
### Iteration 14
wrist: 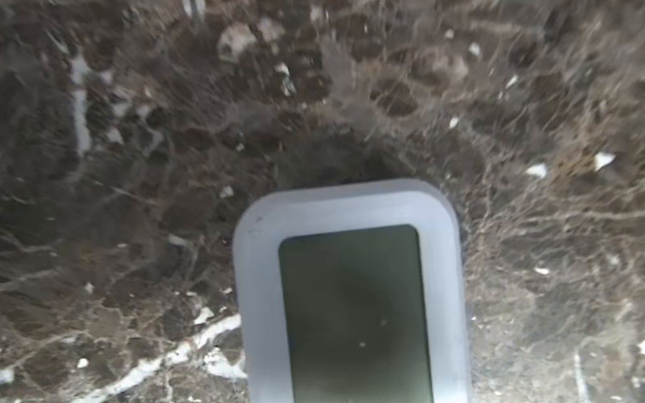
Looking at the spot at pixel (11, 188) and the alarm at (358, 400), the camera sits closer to the alarm at (358, 400).
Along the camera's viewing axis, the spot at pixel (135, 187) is 18.8 centimetres out.

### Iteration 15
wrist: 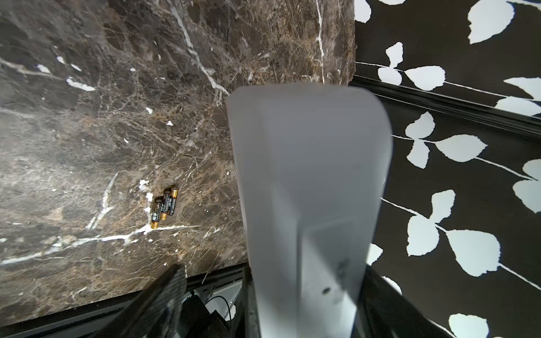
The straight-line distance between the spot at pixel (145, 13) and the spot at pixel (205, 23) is 6.5 centimetres.

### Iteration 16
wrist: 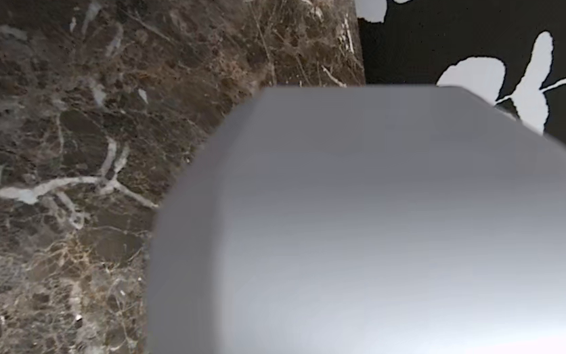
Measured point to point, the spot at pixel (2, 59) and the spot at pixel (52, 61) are 2.4 centimetres apart.

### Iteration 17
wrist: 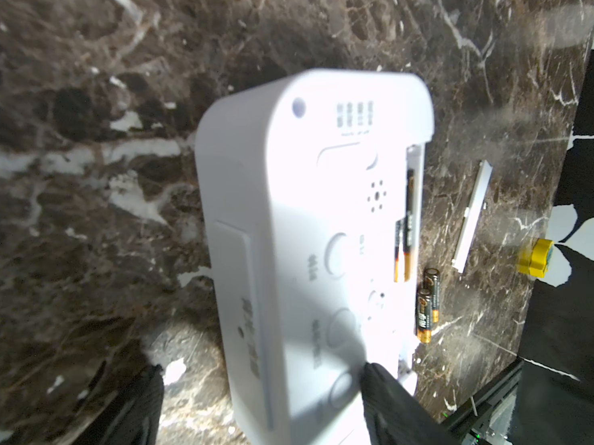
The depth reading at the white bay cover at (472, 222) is 27.8 centimetres.
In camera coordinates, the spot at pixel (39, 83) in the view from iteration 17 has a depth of 6.1 centimetres.

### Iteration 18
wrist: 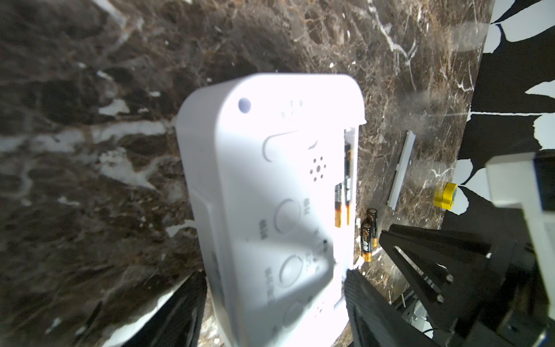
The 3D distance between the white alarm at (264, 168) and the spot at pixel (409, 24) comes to 25.0 centimetres.
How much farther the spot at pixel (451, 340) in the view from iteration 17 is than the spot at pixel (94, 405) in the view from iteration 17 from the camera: 22.4 centimetres.
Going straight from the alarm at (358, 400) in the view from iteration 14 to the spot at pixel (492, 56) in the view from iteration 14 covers 14.2 centimetres.
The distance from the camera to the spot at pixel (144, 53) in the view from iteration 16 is 32.9 centimetres.
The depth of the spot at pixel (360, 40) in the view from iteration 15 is 56.2 centimetres.
